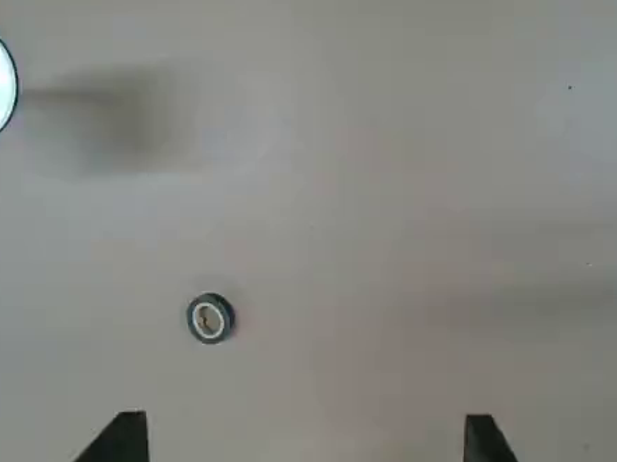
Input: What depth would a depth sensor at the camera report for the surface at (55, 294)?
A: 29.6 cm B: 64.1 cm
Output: B
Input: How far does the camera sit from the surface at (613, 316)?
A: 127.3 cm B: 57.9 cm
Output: B
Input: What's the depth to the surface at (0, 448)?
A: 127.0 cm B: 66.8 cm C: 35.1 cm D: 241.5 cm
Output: B
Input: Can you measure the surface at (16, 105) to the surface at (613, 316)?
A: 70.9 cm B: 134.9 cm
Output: A
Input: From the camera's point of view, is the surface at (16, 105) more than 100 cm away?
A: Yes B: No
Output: B
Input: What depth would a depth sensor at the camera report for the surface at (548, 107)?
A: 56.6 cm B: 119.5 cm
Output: A
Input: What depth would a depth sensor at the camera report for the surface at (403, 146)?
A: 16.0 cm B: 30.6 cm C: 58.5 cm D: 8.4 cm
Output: C
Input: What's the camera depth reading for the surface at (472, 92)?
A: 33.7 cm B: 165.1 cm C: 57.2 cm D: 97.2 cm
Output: C
